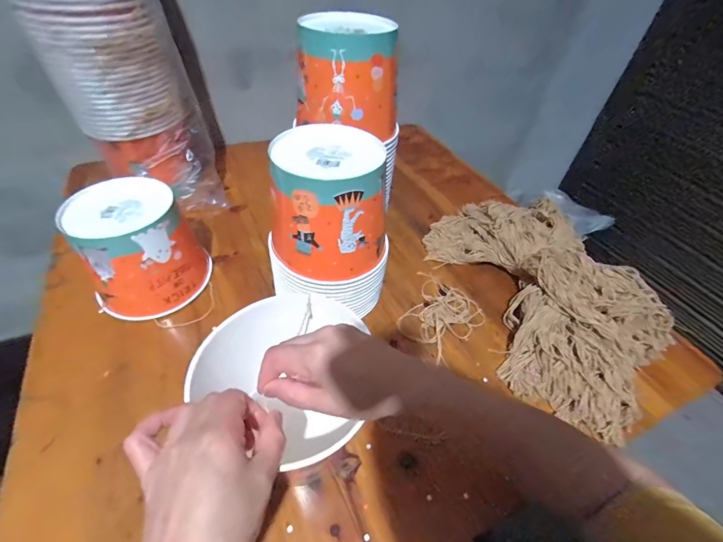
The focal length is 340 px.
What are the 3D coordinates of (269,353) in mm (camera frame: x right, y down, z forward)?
(-74, 67, 279)

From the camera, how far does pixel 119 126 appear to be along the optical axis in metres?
0.541

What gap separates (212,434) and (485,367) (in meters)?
0.362

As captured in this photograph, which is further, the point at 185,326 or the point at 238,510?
the point at 185,326

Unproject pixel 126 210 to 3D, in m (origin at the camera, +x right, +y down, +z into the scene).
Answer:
(-0.309, -0.080, 0.453)

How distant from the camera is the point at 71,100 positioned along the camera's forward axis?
0.516 m

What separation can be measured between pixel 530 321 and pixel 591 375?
94 mm

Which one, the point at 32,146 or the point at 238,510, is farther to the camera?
the point at 32,146

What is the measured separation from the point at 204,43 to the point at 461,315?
2.399 ft

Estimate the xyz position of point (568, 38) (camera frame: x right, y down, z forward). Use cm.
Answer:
(55.6, -62.4, 92.1)

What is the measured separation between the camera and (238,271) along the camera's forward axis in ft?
1.836

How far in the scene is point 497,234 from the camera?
1.929 ft

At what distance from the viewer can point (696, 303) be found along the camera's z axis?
42.7cm

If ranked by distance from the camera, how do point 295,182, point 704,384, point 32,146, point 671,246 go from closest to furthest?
point 295,182 → point 671,246 → point 704,384 → point 32,146

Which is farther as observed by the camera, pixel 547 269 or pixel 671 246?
pixel 547 269

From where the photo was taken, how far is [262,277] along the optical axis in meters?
0.556

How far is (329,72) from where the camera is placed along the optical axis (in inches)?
16.86

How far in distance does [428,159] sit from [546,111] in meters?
0.604

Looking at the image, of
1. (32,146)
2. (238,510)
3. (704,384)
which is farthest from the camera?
(32,146)

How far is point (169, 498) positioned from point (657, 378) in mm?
597

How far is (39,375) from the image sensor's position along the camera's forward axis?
414mm

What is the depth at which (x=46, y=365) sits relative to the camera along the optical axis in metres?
0.425

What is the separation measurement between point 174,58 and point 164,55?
0.081 feet
